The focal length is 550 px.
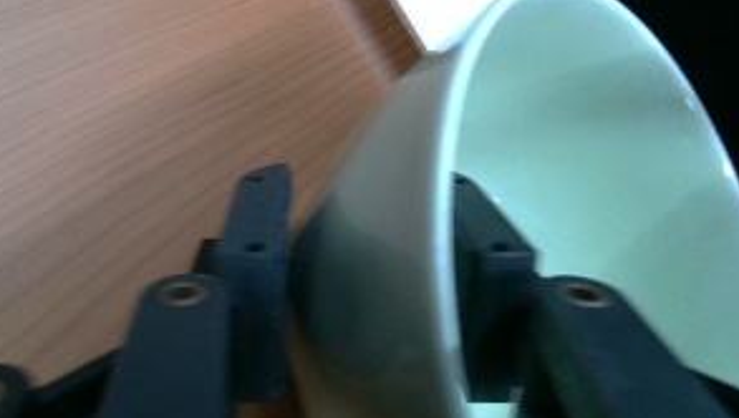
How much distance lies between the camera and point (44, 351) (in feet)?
0.29

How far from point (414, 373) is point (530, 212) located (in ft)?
0.34

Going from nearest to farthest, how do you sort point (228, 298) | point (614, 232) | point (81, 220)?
1. point (228, 298)
2. point (81, 220)
3. point (614, 232)

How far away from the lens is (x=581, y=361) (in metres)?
0.06

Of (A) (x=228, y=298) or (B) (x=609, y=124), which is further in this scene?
(B) (x=609, y=124)

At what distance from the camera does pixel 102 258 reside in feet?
0.33

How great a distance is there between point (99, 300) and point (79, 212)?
0.68 inches

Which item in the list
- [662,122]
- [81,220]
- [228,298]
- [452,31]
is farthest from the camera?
[452,31]

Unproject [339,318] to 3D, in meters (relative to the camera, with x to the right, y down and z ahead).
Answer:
(-0.004, 0.015, 0.076)

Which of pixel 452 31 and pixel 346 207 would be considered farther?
pixel 452 31

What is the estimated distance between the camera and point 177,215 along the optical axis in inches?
4.40

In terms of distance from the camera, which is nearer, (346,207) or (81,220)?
(346,207)

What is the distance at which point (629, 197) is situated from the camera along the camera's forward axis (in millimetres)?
145

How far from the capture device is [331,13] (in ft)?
0.51

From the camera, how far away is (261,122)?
0.13 m

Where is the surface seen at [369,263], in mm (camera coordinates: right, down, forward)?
(0, 7, 72)

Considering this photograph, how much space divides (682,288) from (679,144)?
0.124 ft

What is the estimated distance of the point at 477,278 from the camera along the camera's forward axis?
3.08 inches

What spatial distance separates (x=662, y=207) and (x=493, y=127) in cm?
4.8

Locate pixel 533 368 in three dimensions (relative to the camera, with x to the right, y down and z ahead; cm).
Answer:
(2.2, 2.2, 7.8)

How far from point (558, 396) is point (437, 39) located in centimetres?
14.3

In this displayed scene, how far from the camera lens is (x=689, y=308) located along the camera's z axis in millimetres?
143

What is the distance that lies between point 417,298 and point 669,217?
10.5cm
